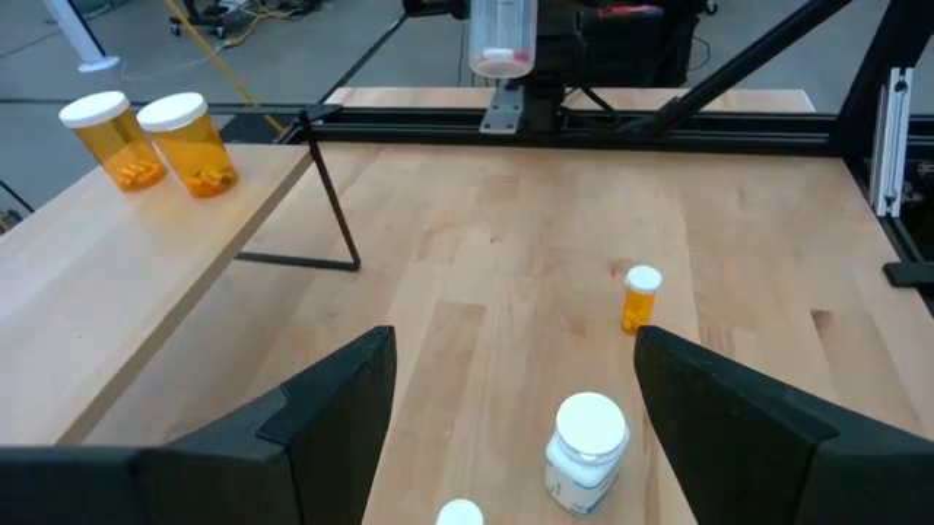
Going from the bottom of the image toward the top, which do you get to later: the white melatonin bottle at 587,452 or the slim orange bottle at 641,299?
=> The slim orange bottle
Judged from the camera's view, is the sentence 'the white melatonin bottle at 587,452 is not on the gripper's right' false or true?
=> False
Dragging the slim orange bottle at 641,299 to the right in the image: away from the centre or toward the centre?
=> Away from the centre
